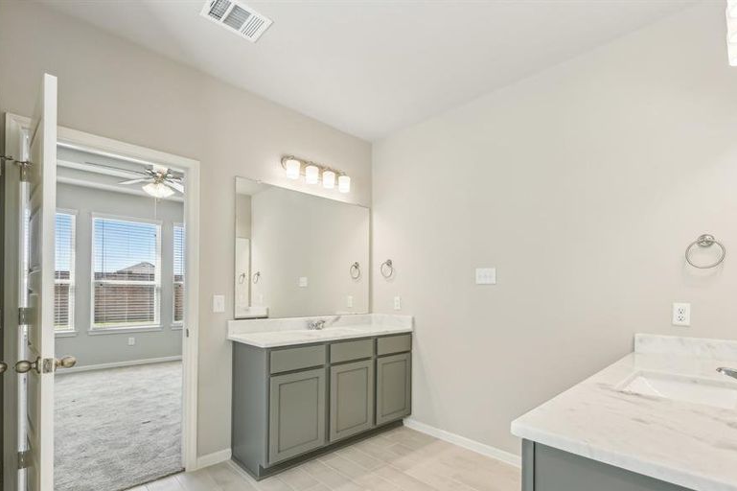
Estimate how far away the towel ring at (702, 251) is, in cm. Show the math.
Endpoints: (684, 252), (726, 252)
Actual size ≈ 21.6 cm
Apparent size = 726 − 684 = 42 px
Focal length ≈ 370 px
Depth = focal length × actual size / apparent size = 370 × 21.6 / 42 = 190.3 cm
